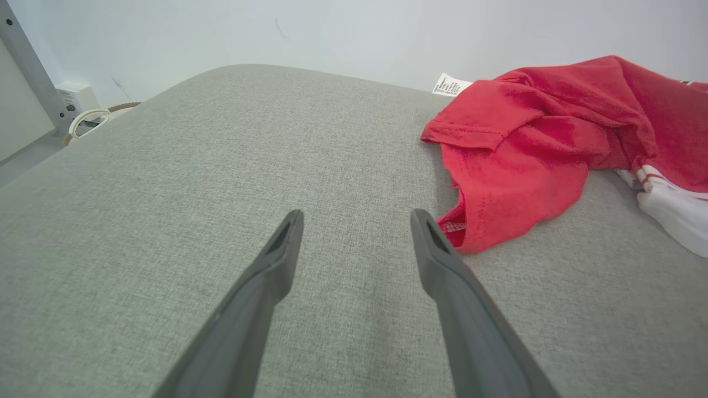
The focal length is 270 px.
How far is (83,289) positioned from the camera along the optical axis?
5.06 inches

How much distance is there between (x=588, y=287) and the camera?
0.498ft

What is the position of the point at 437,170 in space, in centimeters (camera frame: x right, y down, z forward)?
(6.5, -3.2, 21.0)

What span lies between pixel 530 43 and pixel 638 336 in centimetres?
50.4

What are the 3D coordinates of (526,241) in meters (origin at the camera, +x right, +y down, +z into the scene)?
(0.110, 0.020, 0.169)

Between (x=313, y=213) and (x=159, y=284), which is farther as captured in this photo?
(x=313, y=213)

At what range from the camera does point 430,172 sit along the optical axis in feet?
0.679

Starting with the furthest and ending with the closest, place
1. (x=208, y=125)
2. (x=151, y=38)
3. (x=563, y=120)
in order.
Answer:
(x=151, y=38)
(x=208, y=125)
(x=563, y=120)

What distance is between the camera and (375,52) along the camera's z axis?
1.643ft

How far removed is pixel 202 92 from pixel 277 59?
0.302m

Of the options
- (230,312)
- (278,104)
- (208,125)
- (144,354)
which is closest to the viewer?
(230,312)

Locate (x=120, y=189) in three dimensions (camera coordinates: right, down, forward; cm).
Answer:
(-15.6, -1.4, 17.2)

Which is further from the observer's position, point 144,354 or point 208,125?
point 208,125

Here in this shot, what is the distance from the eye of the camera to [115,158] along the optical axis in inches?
7.67

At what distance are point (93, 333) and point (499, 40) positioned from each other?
0.621 m

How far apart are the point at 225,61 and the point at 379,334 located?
2.066 ft

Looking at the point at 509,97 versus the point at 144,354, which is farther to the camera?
the point at 509,97

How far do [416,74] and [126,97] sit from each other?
2.263 ft

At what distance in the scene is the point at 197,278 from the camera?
137 mm

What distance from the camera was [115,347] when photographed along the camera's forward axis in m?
0.115

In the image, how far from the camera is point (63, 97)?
1.912 feet

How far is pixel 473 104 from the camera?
20.4 centimetres
